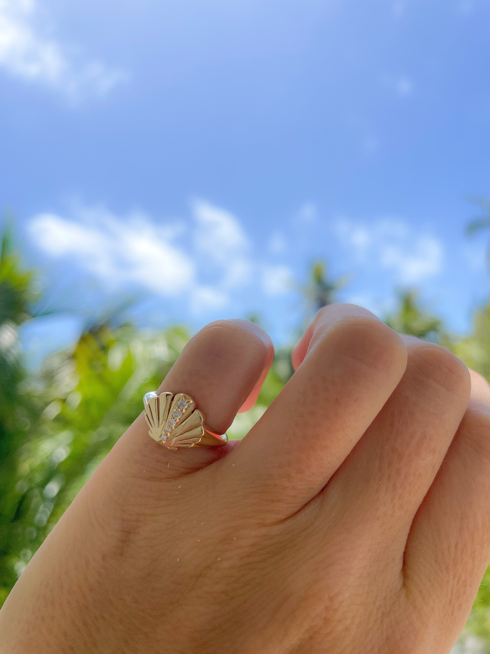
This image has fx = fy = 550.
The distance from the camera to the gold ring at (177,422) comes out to 102 mm.
